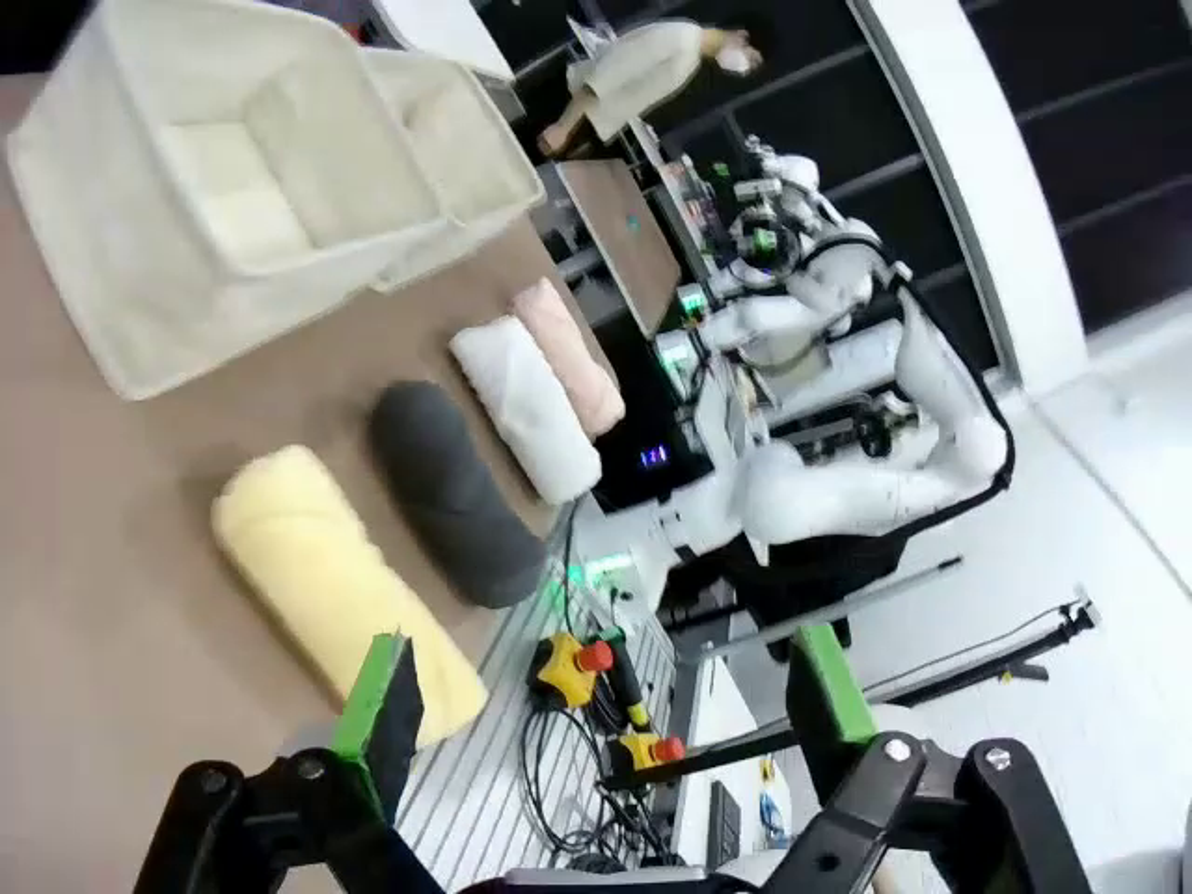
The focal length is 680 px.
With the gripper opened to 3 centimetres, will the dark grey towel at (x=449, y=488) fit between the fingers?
No.

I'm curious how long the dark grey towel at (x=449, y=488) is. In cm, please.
21.0 centimetres.

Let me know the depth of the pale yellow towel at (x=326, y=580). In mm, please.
374 millimetres.

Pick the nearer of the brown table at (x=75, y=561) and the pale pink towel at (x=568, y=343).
The brown table.

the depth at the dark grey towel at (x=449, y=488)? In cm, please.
52.7 centimetres.

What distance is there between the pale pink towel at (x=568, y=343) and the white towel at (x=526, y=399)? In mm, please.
191 millimetres.

